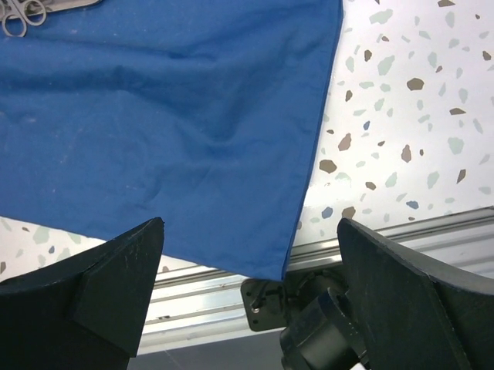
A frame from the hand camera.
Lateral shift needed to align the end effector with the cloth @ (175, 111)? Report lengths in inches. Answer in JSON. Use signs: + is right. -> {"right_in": -3.6}
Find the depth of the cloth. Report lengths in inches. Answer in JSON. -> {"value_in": 14.1}
